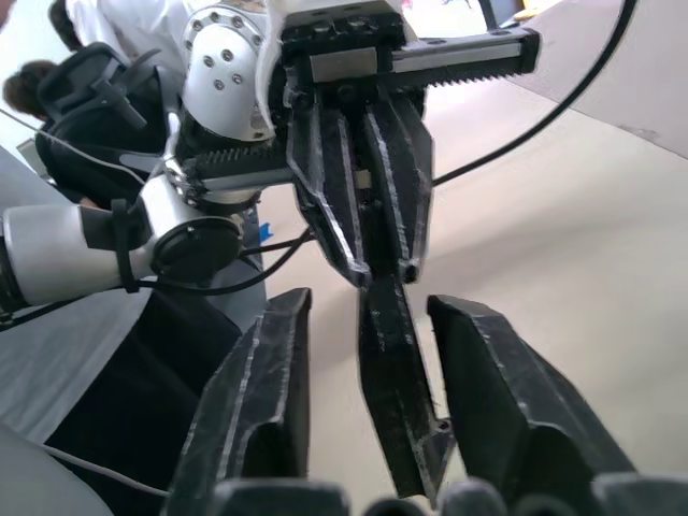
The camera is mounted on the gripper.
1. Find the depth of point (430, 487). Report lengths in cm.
approx. 9.7 cm
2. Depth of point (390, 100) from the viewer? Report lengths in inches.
approx. 4.7 in
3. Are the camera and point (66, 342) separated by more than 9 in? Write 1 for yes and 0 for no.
1
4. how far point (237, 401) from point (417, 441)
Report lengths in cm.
approx. 4.9 cm
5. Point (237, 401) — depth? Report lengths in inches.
approx. 2.4 in
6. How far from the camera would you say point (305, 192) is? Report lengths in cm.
approx. 10.3 cm
